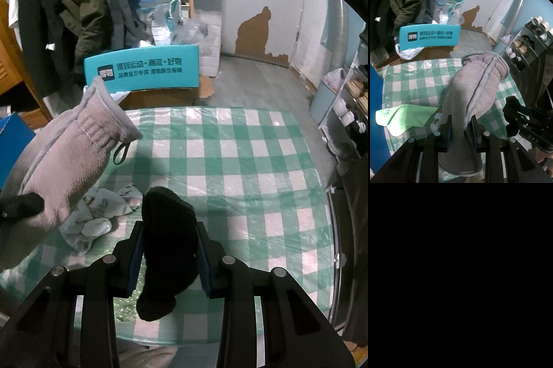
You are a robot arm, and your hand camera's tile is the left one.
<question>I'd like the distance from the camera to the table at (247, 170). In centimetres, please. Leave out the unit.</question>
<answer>28.2</answer>
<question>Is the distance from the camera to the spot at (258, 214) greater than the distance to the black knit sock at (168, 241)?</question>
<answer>yes</answer>
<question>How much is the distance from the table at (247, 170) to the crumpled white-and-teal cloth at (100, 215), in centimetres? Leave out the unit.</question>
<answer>24.1</answer>
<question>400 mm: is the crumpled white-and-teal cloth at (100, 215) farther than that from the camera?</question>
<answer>no</answer>
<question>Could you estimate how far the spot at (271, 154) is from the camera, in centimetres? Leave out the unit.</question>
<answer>28.8</answer>
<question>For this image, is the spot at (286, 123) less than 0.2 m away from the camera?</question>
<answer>no</answer>
